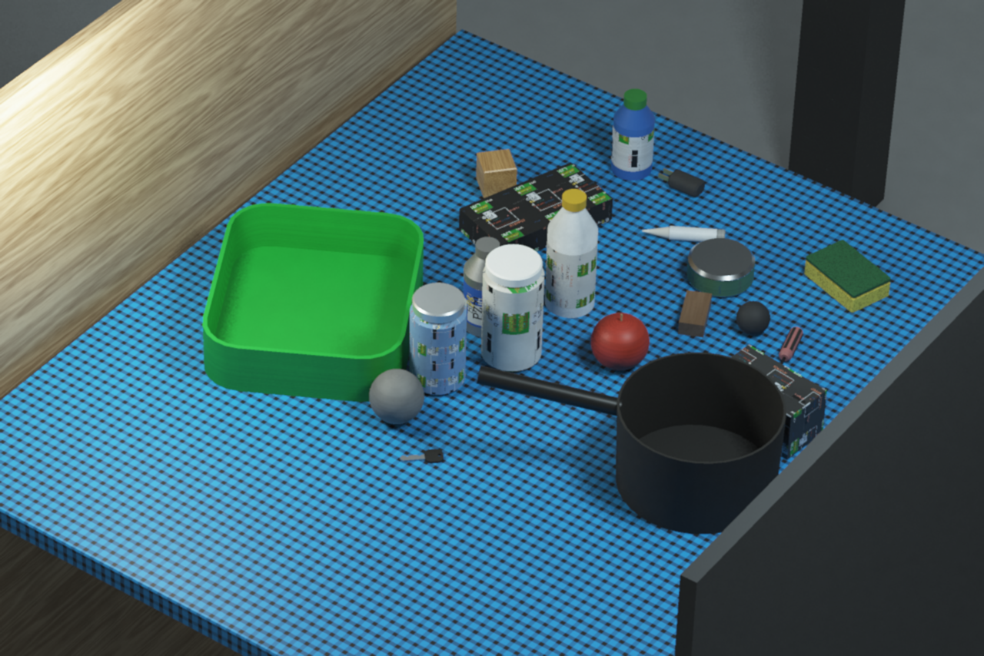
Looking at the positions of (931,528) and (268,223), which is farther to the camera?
(268,223)

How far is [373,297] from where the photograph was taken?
16.350 ft

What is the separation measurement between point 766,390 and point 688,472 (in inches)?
7.07

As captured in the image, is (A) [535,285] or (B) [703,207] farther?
(B) [703,207]

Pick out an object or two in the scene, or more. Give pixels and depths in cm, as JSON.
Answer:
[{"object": "box", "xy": [531, 208], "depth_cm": 507.5}, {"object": "ball", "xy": [752, 318], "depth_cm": 491.9}]

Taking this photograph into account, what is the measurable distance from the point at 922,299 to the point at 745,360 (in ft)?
1.06

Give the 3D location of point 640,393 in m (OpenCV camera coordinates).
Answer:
(0.178, 0.079, 4.742)

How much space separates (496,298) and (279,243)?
0.38 meters

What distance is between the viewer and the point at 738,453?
477.1cm

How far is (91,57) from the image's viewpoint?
4.73 m

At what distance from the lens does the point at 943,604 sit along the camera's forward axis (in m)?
4.65

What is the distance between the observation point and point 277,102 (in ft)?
16.84

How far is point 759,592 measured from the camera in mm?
4132

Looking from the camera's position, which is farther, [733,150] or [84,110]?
[733,150]

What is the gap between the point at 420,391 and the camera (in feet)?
15.67

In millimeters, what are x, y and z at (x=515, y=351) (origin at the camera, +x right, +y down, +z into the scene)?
(29, 29, 4855)

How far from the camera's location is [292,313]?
16.263 feet

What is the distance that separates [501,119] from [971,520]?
3.263 feet
